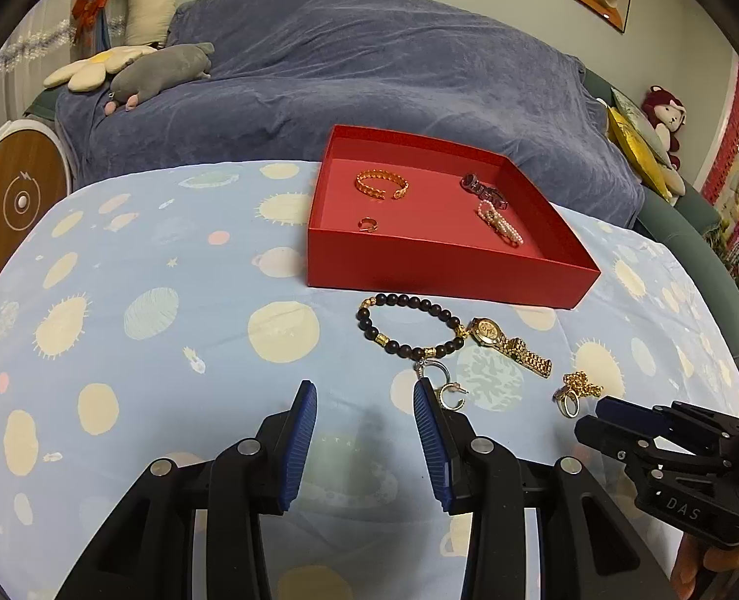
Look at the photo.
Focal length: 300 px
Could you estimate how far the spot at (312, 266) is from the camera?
About 199mm.

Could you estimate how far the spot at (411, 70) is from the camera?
About 895mm.

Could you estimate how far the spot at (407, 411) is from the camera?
About 162mm.

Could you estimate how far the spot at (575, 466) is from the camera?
About 60mm.

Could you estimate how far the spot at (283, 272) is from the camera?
About 218mm.

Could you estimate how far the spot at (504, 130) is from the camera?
About 760mm.

